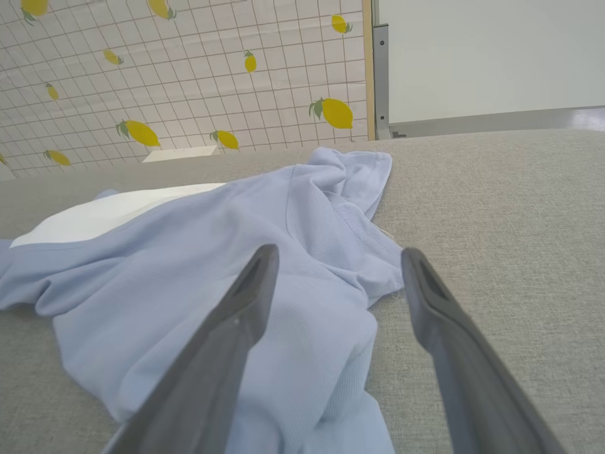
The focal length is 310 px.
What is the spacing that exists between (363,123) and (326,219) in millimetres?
730

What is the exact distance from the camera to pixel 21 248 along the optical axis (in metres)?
0.251

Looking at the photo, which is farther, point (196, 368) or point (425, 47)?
point (425, 47)

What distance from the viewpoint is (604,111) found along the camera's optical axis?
36.62 inches

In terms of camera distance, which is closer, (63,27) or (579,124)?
(63,27)

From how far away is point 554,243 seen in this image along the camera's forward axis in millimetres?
218

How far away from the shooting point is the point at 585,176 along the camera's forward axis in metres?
0.275

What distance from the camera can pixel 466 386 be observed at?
0.200 feet

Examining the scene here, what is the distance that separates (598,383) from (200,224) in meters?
0.271

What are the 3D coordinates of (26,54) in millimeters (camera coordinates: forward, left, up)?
(848, 736, 460)

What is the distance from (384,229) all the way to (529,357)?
0.129 metres

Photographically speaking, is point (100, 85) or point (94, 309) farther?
point (100, 85)

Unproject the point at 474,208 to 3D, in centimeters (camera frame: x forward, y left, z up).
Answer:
(25.9, -15.0, 1.6)

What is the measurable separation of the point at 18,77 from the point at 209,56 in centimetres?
57.1

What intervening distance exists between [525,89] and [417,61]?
0.363 meters

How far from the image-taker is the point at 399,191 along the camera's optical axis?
0.292m

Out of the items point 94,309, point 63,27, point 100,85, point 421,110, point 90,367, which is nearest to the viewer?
point 90,367

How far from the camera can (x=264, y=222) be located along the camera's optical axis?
21.2cm

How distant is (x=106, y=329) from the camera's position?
20.2 centimetres

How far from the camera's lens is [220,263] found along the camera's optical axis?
0.214 meters

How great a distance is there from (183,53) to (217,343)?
91.1cm

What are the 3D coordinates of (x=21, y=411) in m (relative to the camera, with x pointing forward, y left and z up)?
(0.198, 0.175, -0.115)

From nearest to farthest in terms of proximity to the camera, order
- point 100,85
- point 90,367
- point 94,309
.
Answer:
1. point 90,367
2. point 94,309
3. point 100,85
